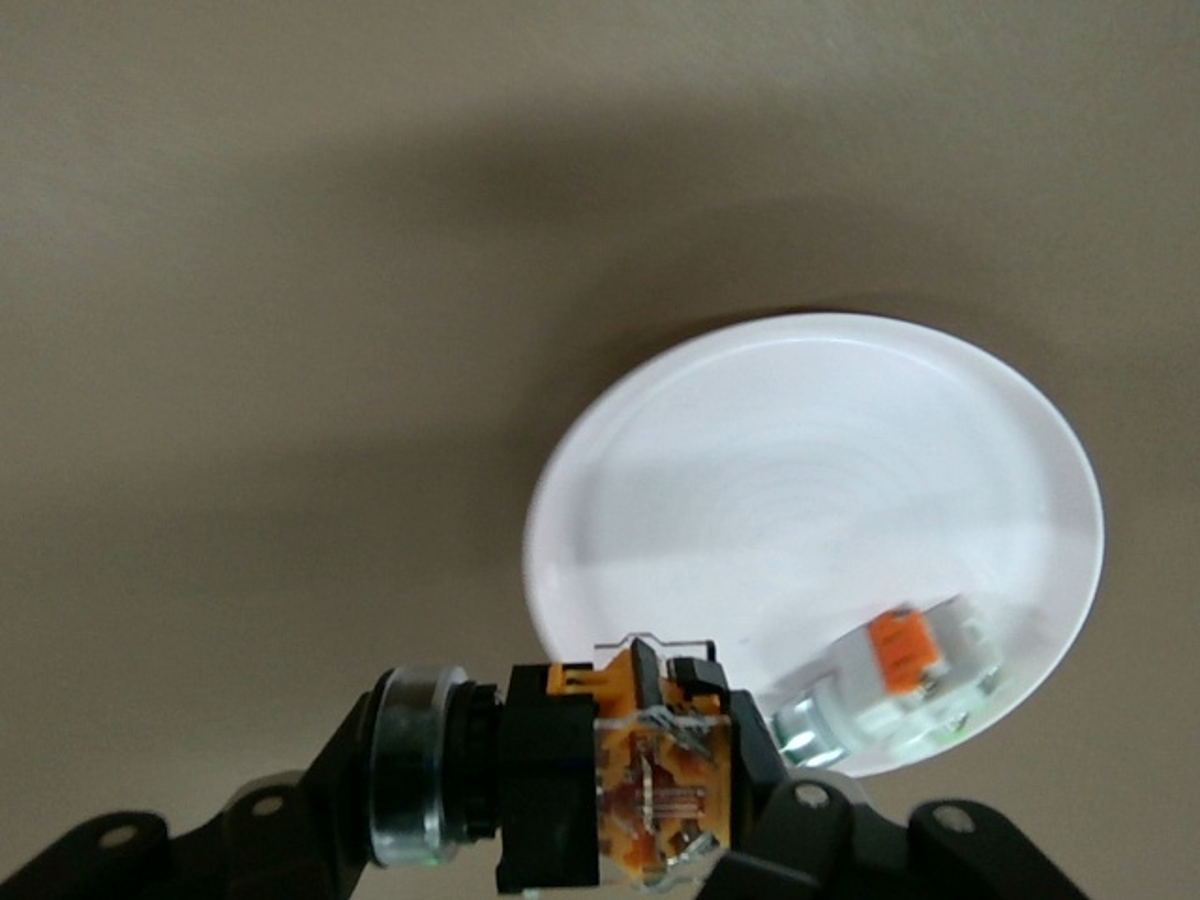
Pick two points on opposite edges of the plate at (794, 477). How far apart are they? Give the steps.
True span ≈ 18.1 cm
Opposite edges: (537, 489), (1103, 540)
Span in the image = √((1103 - 537)² + (540 - 489)²) = 568 px
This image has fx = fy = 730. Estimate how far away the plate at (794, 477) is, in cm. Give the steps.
Distance from the camera = focal length × true span / span in the image = 730 × 18.1 / 568 = 23.3 cm
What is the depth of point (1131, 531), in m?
0.241
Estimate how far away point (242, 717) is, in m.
0.323
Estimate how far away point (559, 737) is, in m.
0.127
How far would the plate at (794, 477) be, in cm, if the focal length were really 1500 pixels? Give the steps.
Distance from the camera = focal length × true span / span in the image = 1500 × 18.1 / 568 = 47.8 cm
